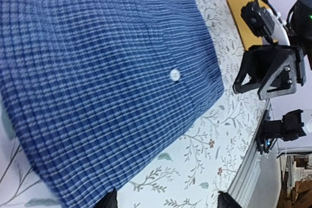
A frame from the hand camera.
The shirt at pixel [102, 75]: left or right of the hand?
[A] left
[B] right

A

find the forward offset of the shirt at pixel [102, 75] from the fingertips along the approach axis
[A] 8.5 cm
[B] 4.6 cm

A

